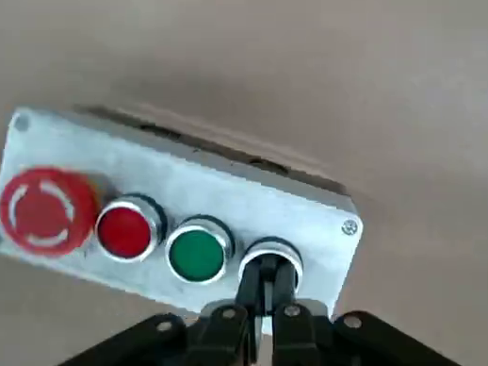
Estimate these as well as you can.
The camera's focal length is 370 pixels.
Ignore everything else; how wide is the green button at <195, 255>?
I'd say 2.3 centimeters.
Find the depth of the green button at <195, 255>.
Depth: 15.7 centimeters.
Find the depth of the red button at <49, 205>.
Looks like 14.7 centimeters.
